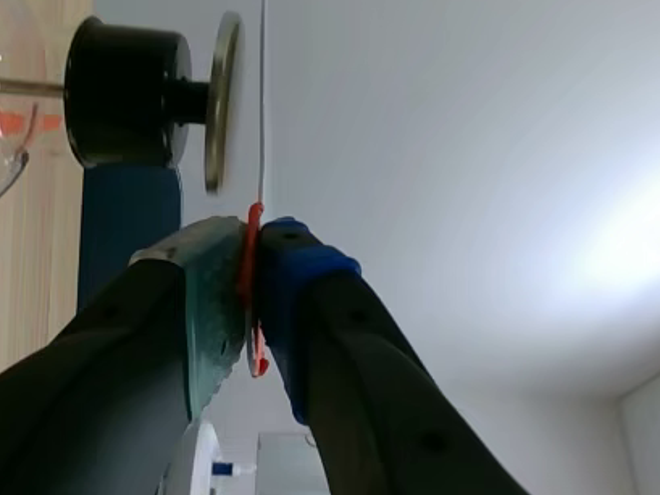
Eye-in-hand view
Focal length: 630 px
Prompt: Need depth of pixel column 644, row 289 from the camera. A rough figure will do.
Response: Estimated at 1.96 m.

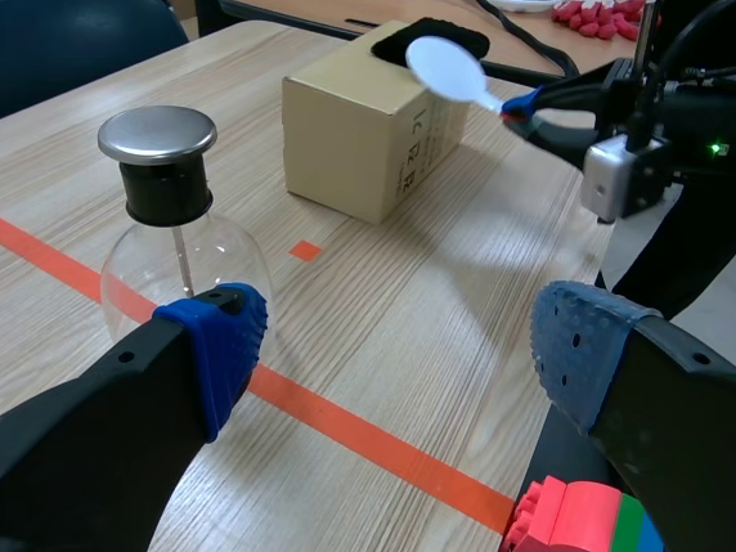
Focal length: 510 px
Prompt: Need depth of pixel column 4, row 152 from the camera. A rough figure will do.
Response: Estimated at 0.47 m.

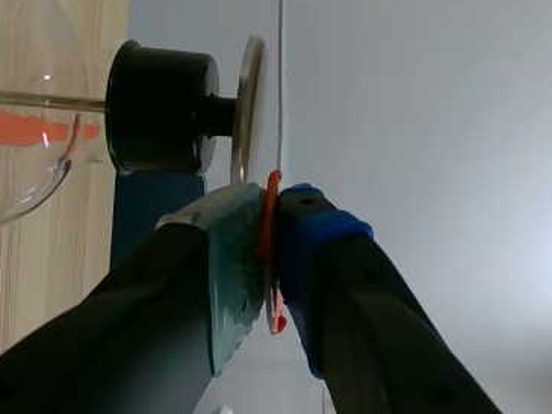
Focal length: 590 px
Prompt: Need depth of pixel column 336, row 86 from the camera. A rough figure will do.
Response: Estimated at 1.23 m.

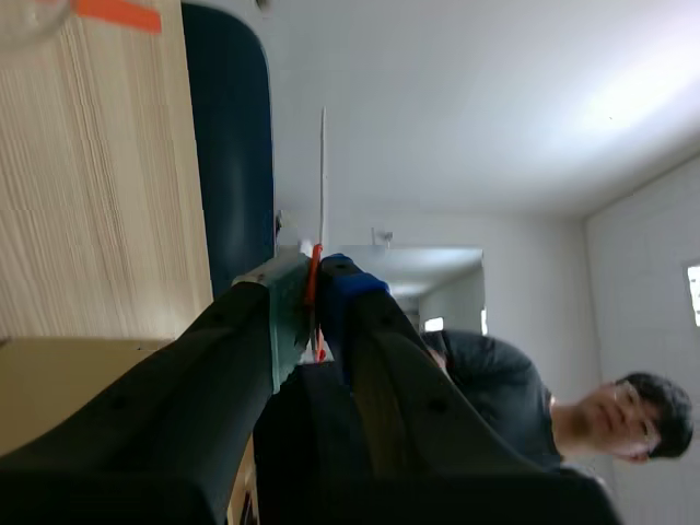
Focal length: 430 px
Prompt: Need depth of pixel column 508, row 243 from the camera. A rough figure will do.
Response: Estimated at 2.70 m.

